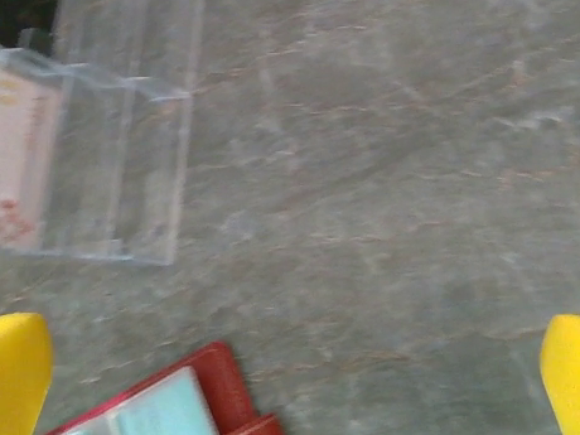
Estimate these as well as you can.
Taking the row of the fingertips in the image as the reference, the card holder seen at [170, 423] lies below it.
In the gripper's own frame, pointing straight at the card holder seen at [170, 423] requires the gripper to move down.
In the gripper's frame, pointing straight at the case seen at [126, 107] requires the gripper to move down.
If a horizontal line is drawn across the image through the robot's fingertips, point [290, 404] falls below it.
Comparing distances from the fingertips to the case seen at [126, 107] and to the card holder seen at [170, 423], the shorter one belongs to the card holder.
